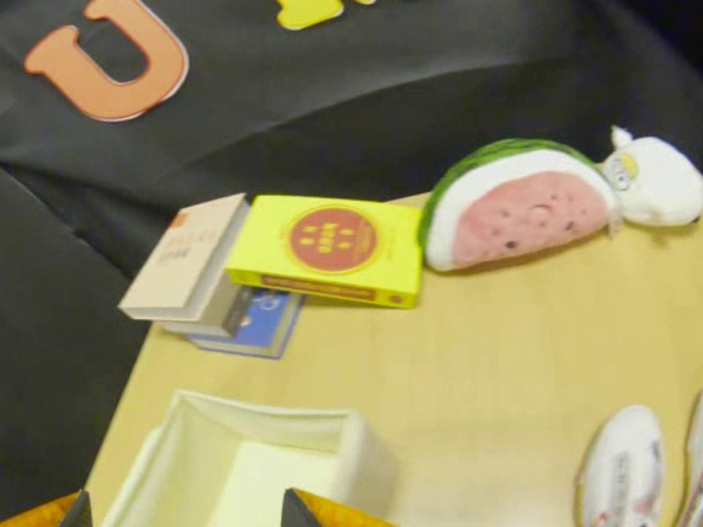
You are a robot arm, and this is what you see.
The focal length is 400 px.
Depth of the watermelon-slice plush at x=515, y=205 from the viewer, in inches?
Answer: 18.6
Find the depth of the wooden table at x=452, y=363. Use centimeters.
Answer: 45.5
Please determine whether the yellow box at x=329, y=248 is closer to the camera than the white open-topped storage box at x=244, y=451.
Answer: No
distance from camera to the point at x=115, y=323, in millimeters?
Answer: 886
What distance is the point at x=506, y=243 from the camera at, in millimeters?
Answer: 497
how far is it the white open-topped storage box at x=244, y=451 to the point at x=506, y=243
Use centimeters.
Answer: 44.5
